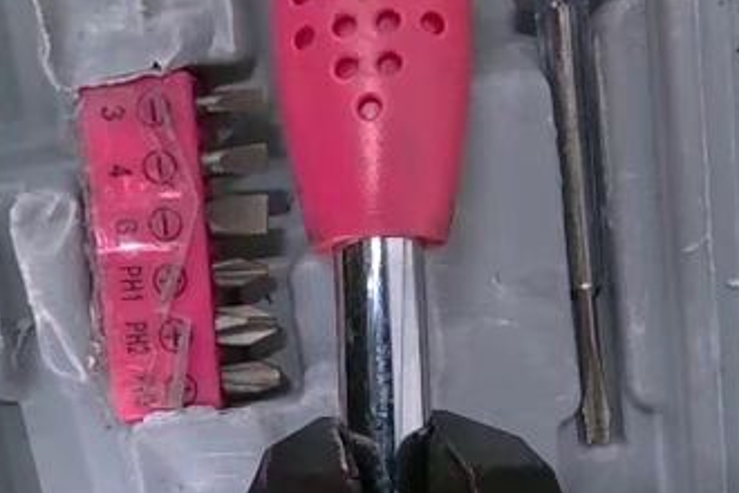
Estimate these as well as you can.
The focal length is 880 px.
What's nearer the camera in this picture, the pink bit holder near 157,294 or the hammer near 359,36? The hammer.
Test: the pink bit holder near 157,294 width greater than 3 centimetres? No.
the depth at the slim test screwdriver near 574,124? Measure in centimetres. 11.7 centimetres.
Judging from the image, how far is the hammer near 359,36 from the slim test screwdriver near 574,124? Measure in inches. 1.6 inches.
